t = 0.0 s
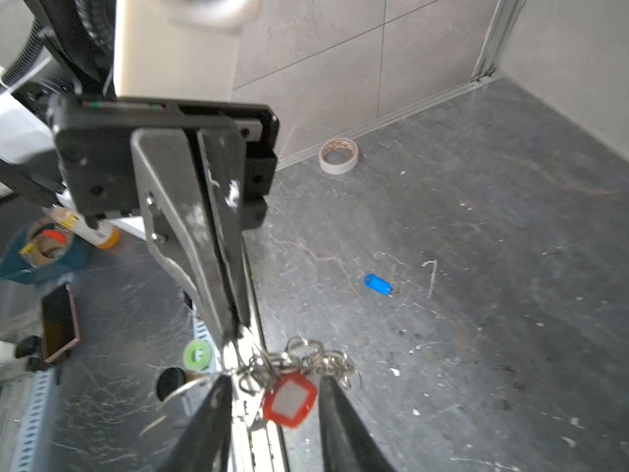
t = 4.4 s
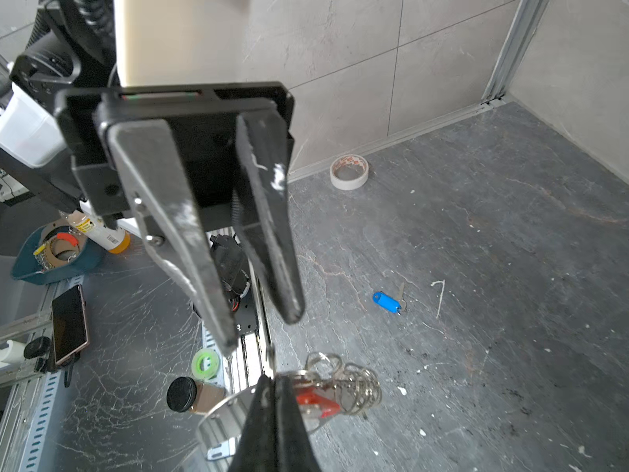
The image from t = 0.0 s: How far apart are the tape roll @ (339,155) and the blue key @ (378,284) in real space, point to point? They're about 31.8 centimeters apart.
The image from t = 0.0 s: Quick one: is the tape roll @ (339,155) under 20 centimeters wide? yes
